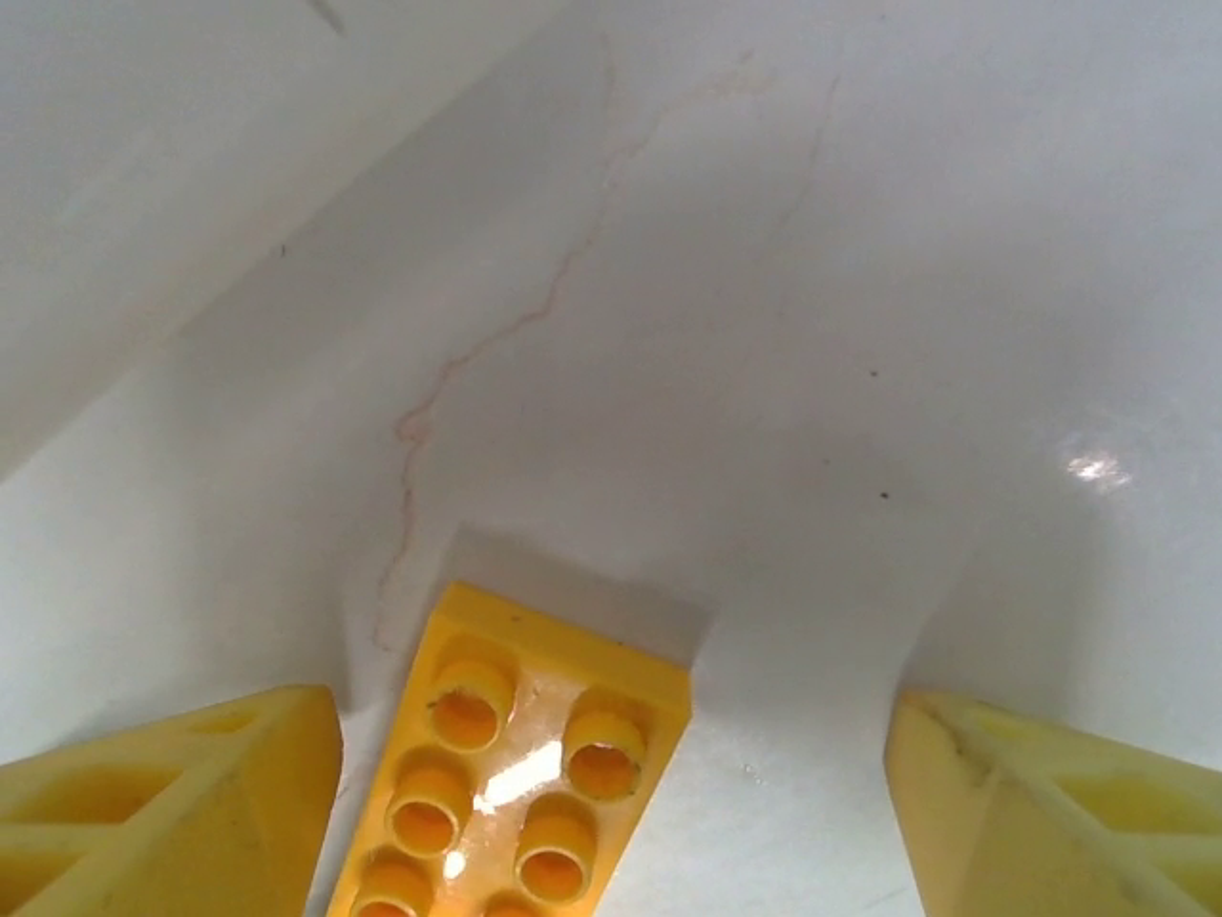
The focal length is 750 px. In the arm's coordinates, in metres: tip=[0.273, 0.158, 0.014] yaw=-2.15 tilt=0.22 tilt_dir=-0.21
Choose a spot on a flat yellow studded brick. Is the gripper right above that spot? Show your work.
Flat yellow studded brick: at (516, 765)
Where the gripper would land: (618, 726)
Error right in the picture ≈ -0.012 m
Error up in the picture ≈ 0.000 m
Picture right, in the arm's axes = (cos(yaw), sin(yaw)) = (cos(-2.15), sin(-2.15)) = (-0.547, -0.837)
Picture up, in the arm's axes = (-sin(yaw), cos(yaw)) = (0.837, -0.547)
Move = error right × picture right + error up × picture up = -0.012 × (-0.547, -0.837) + 0.000 × (0.837, -0.547) = (0.007, 0.010) m
New position = tip + move = (0.273, 0.158) + (0.007, 0.010) = (0.280, 0.168) m
Length of the move = √(0.007² + 0.010²) = 0.012 m
Lined up (within 0.02 m)? 0.012 < 0.02, so yes
